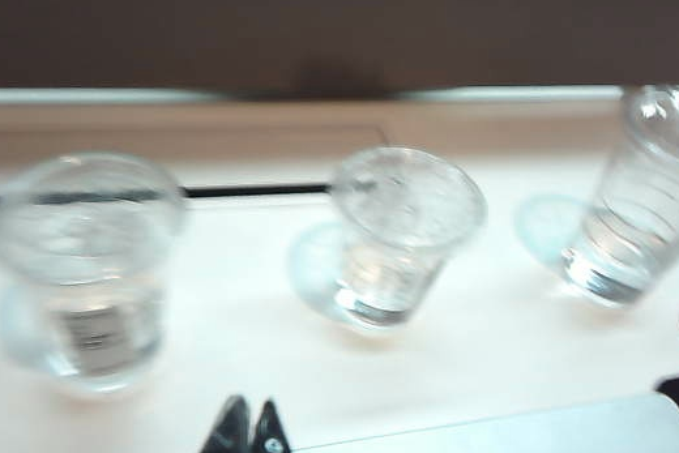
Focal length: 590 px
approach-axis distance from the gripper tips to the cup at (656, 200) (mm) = 268
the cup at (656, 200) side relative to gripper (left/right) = right
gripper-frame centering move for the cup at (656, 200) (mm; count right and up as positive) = (228, -115)
